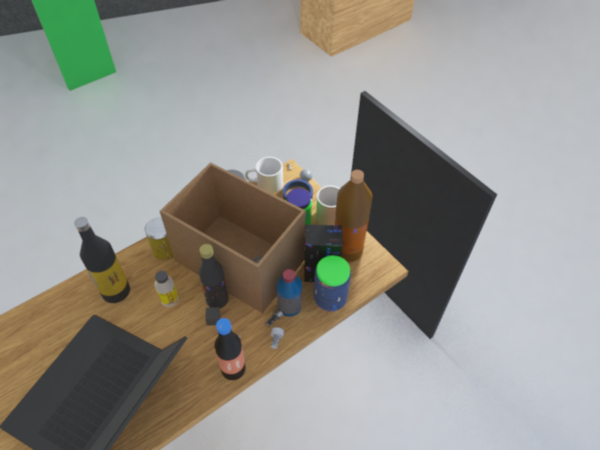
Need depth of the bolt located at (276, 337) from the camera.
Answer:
Roughly 1.36 metres.
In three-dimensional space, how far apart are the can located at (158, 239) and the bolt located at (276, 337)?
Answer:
Roughly 0.40 metres in a straight line.
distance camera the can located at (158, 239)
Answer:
That's 1.44 metres.
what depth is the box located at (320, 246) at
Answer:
The camera is 1.35 metres from the box located at (320, 246).
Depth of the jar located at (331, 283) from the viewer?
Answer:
Its depth is about 1.32 metres.
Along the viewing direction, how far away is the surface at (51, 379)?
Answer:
Around 1.30 metres.
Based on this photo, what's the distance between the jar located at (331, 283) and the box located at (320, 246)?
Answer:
Roughly 0.10 metres in a straight line.
